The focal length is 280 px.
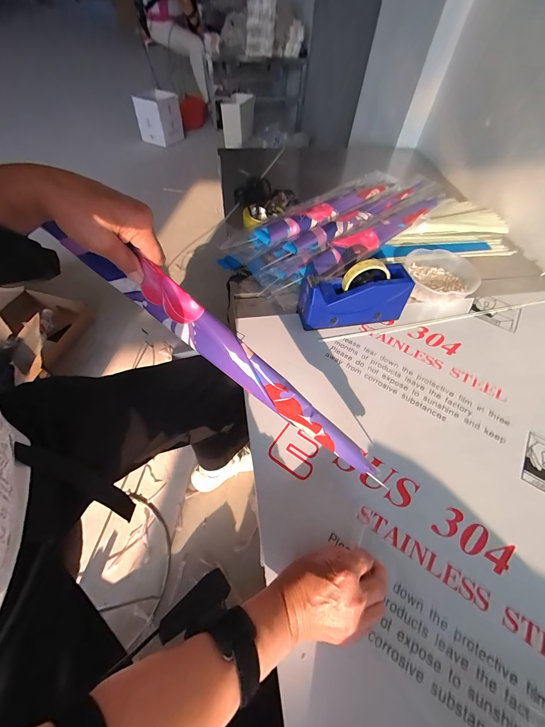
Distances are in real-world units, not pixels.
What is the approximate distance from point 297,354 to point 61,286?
1033 mm

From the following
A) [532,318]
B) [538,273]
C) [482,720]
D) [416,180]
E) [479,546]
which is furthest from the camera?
[416,180]

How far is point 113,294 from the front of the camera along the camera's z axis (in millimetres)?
1097

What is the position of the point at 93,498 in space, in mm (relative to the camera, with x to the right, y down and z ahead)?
(-220, 165, 349)

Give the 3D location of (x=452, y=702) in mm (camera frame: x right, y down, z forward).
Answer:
(183, 345, 290)

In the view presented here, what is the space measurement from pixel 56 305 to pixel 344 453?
4.018 feet

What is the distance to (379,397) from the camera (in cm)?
48.9

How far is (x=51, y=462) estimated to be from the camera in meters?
0.319

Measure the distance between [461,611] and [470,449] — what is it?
8.24 inches

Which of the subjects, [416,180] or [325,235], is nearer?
[325,235]

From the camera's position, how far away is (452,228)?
777 mm

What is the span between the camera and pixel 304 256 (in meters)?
0.640

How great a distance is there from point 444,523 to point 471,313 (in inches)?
17.40

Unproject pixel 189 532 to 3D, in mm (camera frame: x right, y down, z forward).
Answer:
(-217, 440, 744)

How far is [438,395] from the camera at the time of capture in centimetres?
49.6

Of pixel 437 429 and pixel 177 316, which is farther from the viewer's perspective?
pixel 437 429

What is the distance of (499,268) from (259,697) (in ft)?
3.040

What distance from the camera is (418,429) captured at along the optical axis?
0.453 metres

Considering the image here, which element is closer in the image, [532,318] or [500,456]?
[500,456]

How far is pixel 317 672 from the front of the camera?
302 mm

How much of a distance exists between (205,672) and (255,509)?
0.594 ft

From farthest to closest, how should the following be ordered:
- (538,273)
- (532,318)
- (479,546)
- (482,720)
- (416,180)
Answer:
(416,180) > (538,273) > (532,318) > (479,546) > (482,720)

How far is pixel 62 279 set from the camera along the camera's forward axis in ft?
3.528
